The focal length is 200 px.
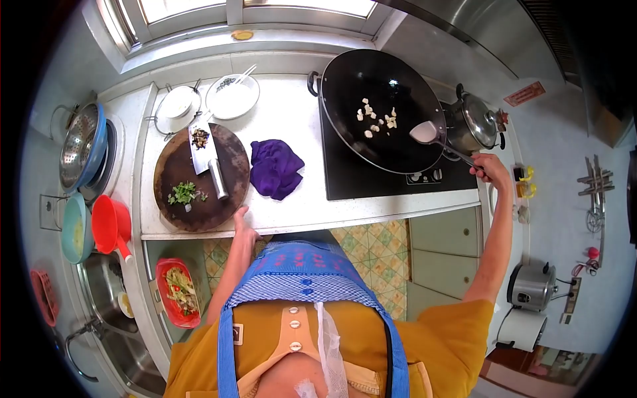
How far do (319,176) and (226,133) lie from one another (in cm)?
31.8

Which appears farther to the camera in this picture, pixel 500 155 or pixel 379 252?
pixel 379 252

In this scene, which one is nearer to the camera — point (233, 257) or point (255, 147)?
point (233, 257)

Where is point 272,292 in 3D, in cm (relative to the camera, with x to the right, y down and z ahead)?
(-7.9, 12.4, 23.6)

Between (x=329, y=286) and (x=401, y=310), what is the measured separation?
155.8 centimetres

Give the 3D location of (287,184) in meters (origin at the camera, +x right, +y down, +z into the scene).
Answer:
(-0.131, -0.037, 0.578)

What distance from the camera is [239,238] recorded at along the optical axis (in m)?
0.434

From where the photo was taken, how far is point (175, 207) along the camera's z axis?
45.7cm

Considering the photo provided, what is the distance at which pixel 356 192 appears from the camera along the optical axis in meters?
0.650

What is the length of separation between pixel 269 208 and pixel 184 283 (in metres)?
0.455

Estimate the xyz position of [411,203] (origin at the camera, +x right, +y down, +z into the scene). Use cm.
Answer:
(29.1, 2.5, 72.0)

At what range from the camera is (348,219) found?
638 mm

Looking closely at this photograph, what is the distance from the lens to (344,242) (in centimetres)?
141.4

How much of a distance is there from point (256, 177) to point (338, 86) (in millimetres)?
389

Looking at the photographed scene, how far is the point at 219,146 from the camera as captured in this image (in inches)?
20.14

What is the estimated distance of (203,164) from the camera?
48.1cm

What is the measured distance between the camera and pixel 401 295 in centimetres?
148.9

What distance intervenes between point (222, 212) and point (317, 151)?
343 mm

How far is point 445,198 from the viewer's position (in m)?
0.766

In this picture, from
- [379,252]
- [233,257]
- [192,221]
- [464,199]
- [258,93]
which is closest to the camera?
[233,257]

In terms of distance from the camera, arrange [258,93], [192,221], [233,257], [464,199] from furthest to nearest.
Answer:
[464,199]
[258,93]
[192,221]
[233,257]

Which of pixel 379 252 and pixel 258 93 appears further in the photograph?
pixel 379 252

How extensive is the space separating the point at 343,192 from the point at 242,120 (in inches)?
15.84
